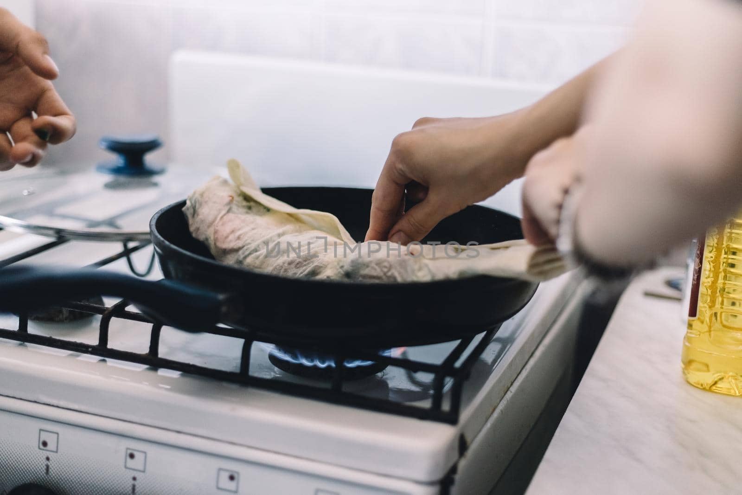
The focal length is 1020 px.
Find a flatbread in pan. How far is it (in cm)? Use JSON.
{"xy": [332, 243], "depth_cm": 70.9}
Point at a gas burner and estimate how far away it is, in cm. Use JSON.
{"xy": [321, 363], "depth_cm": 68.0}
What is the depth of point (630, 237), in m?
0.486
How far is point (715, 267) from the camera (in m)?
0.731
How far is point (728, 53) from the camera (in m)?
0.456
